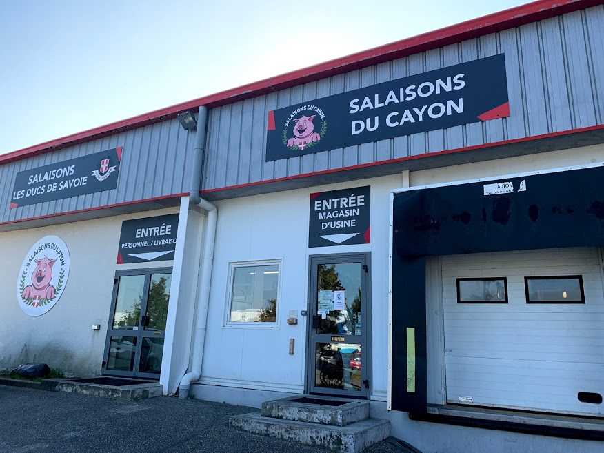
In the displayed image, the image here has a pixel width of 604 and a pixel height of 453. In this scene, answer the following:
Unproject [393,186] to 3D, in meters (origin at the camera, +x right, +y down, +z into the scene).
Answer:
(1.43, -0.63, 7.01)

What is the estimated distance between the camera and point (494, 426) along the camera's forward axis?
5.28 meters

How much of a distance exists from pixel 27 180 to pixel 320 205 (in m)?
8.04

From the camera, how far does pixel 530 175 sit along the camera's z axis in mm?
5703

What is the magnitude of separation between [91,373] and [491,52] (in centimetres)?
945

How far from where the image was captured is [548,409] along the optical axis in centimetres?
549

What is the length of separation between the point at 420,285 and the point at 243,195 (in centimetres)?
387

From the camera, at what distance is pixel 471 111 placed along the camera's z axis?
6.20m

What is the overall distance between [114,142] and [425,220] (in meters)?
7.11

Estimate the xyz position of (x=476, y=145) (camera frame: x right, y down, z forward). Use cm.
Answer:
(235, -109, 604)

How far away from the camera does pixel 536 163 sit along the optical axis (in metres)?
6.14

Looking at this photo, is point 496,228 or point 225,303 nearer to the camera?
point 496,228

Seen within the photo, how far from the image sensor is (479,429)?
17.8ft

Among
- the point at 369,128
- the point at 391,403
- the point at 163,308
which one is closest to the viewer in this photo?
the point at 391,403

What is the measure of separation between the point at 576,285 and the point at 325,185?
3.94 m

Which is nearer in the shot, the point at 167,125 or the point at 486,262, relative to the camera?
the point at 486,262

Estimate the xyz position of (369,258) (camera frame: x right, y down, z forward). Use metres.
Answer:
(1.05, 0.49, 6.95)

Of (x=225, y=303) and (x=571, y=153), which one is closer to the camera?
(x=571, y=153)

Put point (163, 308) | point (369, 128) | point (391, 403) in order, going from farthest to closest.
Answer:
point (163, 308)
point (369, 128)
point (391, 403)

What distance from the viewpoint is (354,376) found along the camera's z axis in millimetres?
6703

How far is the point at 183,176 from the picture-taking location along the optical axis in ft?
28.1

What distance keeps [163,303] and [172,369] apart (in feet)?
5.39

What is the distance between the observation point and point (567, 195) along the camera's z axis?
17.8 ft
